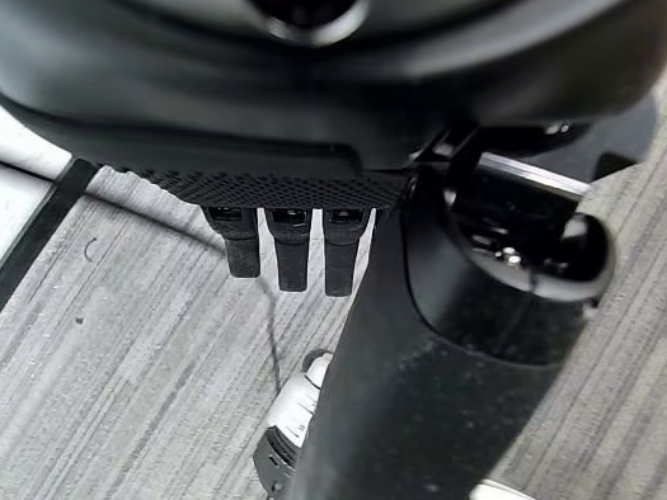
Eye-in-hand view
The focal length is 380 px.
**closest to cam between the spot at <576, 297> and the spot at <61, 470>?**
The spot at <576, 297>.

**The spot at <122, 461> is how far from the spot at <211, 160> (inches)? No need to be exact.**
25 inches.

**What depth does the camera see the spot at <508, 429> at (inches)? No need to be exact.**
3 inches.

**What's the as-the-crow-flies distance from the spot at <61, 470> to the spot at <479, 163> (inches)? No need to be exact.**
28 inches.

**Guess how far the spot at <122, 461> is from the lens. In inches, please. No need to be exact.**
21 inches.

